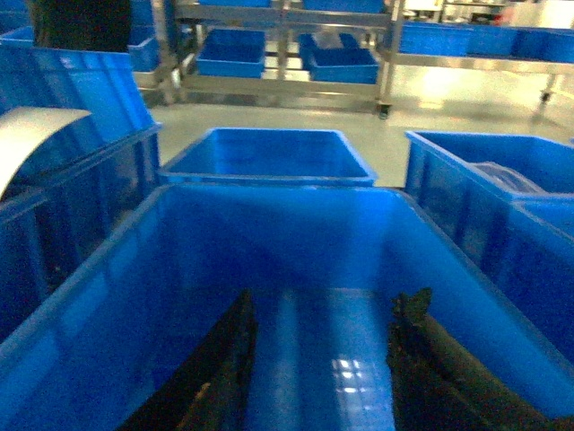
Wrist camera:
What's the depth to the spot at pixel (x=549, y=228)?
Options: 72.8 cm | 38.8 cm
38.8 cm
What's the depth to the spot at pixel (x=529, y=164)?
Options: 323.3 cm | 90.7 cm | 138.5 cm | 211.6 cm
90.7 cm
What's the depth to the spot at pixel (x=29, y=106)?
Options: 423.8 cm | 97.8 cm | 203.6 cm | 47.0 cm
47.0 cm
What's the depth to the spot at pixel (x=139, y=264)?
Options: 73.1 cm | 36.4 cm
36.4 cm
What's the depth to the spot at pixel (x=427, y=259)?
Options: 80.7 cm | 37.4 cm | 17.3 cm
37.4 cm
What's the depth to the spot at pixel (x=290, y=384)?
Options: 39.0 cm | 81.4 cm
39.0 cm
